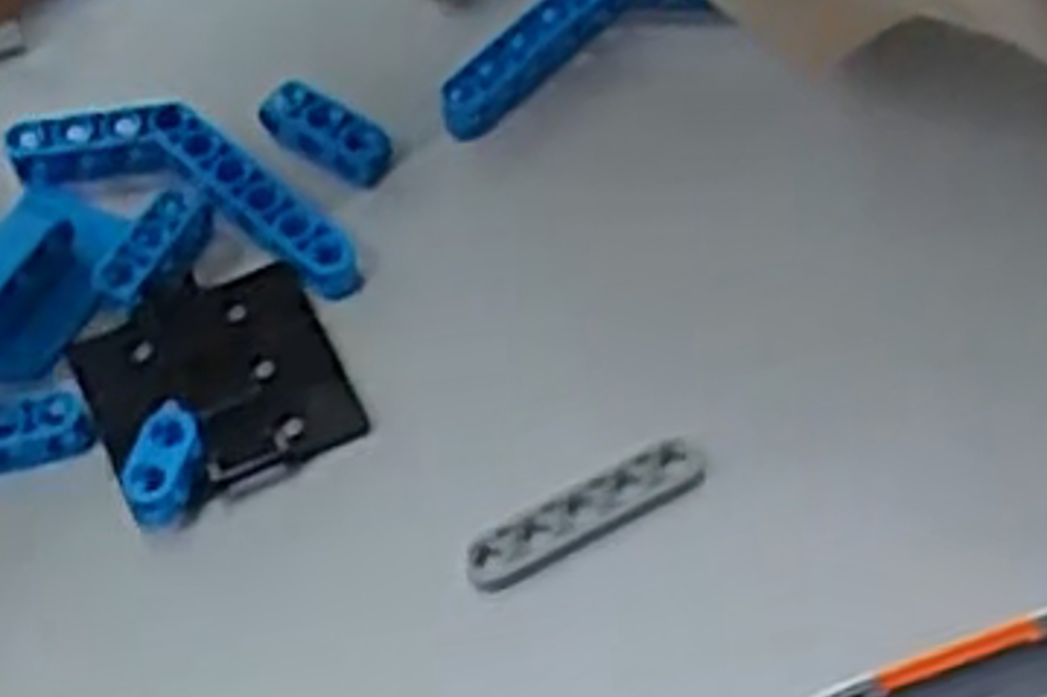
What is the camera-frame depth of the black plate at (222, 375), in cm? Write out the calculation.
Edge pixels: (98, 437), (333, 344)
True size across the view ≈ 5.0 cm
Size in the image = sqrt((333 - 98)^2 + (437 - 344)^2) = 253 px
Focal length ≈ 1890 px
Distance = focal length * true size / size in the image = 1890 * 5.0 / 253 = 37.4 cm
